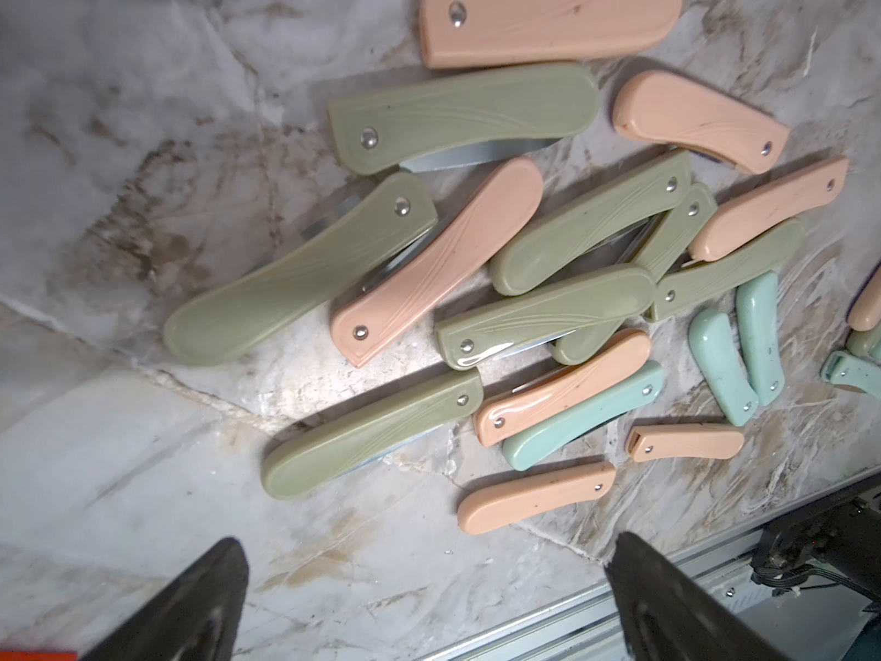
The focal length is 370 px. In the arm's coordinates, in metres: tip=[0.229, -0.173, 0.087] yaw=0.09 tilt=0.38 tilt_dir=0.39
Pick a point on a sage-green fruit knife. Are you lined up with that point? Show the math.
Sage-green fruit knife: pixel (359, 437)
Going straight down, the gripper lands at: (373, 419)
Gap right in the picture ≈ -0.006 m
Gap up in the picture ≈ -0.007 m
Picture right, in the arm's axes = (cos(yaw), sin(yaw)) = (cos(0.09), sin(0.09)) = (0.996, 0.090)
Picture up, in the arm's axes = (-sin(yaw), cos(yaw)) = (-0.090, 0.996)
Move = gap right * picture right + gap up * picture up = -0.006 * (0.996, 0.090) + (-0.007) * (-0.090, 0.996) = (-0.005, -0.008) m
New position = tip + move = (0.229, -0.173) + (-0.005, -0.008) = (0.224, -0.181) m
Length of the move = sqrt((-0.005)^2 + (-0.008)^2) = 0.009 m
Lined up (within 0.02 m)? 0.009 < 0.02, so yes
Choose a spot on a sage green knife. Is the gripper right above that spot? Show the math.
Sage green knife: pixel (514, 324)
Going straight down, the gripper lands at: (373, 419)
Gap right in the picture ≈ 0.060 m
Gap up in the picture ≈ 0.034 m
Picture right, in the arm's axes = (cos(yaw), sin(yaw)) = (cos(0.09), sin(0.09)) = (0.996, 0.090)
Picture up, in the arm's axes = (-sin(yaw), cos(yaw)) = (-0.090, 0.996)
Move = gap right * picture right + gap up * picture up = 0.060 * (0.996, 0.090) + 0.034 * (-0.090, 0.996) = (0.057, 0.039) m
New position = tip + move = (0.229, -0.173) + (0.057, 0.039) = (0.286, -0.134) m
Length of the move = sqrt(0.057^2 + 0.039^2) = 0.069 m
Lined up (within 0.02 m)? 0.069 >= 0.02, so no
